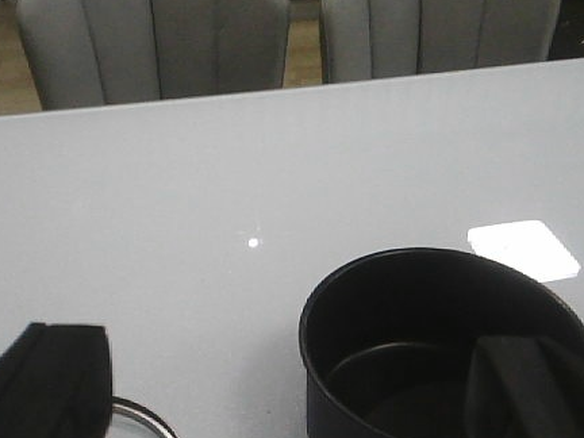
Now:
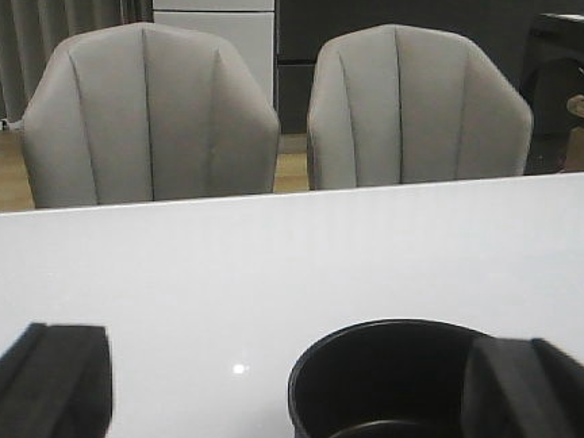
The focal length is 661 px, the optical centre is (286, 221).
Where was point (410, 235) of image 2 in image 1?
[427, 134]
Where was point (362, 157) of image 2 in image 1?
[378, 36]
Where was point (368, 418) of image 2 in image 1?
[380, 341]
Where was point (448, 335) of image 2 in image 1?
[463, 266]
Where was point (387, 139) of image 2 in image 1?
[405, 15]
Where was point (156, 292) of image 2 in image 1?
[165, 204]
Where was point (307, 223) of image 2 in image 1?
[319, 122]
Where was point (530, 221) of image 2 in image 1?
[554, 114]
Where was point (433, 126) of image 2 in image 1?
out of view
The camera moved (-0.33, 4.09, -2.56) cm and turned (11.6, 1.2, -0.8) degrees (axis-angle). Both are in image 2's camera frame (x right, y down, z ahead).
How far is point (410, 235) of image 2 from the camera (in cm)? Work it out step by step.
In image 1: (427, 134)
Lens distortion: small
With the camera's turn undone = (427, 134) rotated by (-11.6, -1.2, 0.8) degrees = (412, 270)
Shift in y = 270 - 235 = 35 px
Pixels from centre = 270 - 221 = 49 px
Depth = (focal length · move down - pixels from centre · move ahead) / shift = (661 · 4.09 - 49 · (-2.56)) / 35 = (2703.49 - (-125.44)) / 35 = 2828.93 / 35 = 80.8 cm
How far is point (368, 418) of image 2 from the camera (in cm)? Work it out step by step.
In image 1: (380, 341)
Lens distortion: small
With the camera's turn undone = (380, 341) rotated by (-11.6, -1.2, 0.8) degrees = (368, 487)
Shift in y = 487 - 418 = 69 px
Pixels from centre = 487 - 221 = 266 px
Depth = (focal length · move down - pixels from centre · move ahead) / shift = (661 · 4.09 - 266 · (-2.56)) / 69 = (2703.49 - (-680.96)) / 69 = 3384.45 / 69 = 49.0 cm
